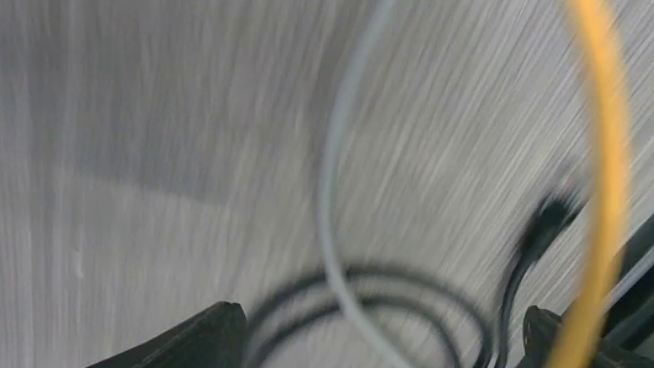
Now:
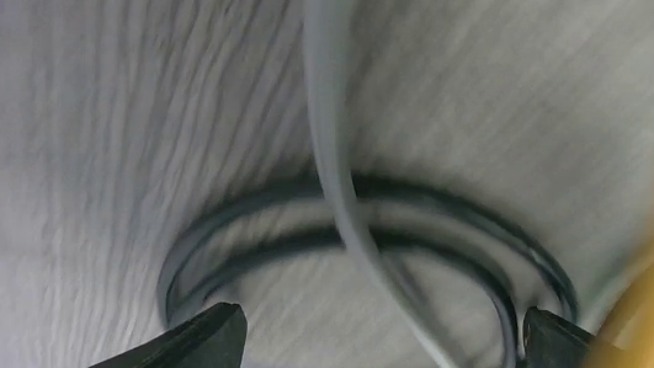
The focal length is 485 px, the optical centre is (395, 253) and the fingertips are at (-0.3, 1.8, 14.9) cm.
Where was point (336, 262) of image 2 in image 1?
[339, 325]
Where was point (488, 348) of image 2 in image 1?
out of view
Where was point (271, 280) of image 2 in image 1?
[300, 346]
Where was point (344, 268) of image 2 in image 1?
[344, 328]
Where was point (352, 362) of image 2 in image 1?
out of view
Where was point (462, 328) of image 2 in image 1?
[423, 358]
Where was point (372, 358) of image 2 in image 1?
out of view
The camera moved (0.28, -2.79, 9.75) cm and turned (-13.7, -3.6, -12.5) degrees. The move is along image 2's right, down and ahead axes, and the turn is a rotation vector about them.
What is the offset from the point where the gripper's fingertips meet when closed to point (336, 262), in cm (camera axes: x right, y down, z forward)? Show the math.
Same point in image 1: (339, 325)
Lens distortion: small
Corrected for the turn = (339, 325) rotated by (13.7, 3.6, 12.5) degrees = (368, 199)
Parallax in y = 199 − 262 = -63 px
Pixels from centre = 199 − 253 = -54 px
Depth = (focal length × move down − pixels from centre × move ahead) / parallax = (485 × (-2.79) − (-54) × 9.75) / (-63) = (-1353.15 − (-526.5)) / (-63) = -826.65 / (-63) = 13.1 cm
Right of the camera = (x − centre x) × depth / focal length = (336 − 395) × 13.1 / 485 = -1.6 cm
Down from the camera = (y − centre y) × depth / focal length = (262 − 253) × 13.1 / 485 = 0.2 cm
From the fingertips = (right, down, depth) − fingertips = (-1.6, 0.2, 13.1) − (-0.3, 1.8, 14.9) = (-1.3, -1.6, -1.8) cm
Between the fingers? no
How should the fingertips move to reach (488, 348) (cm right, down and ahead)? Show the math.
Same point in image 1: out of view, so can't triangulate
Depth ≈ 17.4 cm
Right of the camera = (x − centre x) × depth / focal length = (488 − 395) × 17.4 / 485 = 3.3 cm
Down from the camera = (y − centre y) × depth / focal length = (348 − 253) × 17.4 / 485 = 3.4 cm
From the fingertips = (right, down, depth) − fingertips = (3.3, 3.4, 17.4) − (-0.3, 1.8, 14.9) = (3.6, 1.6, 2.5) cm
Between the fingers? no
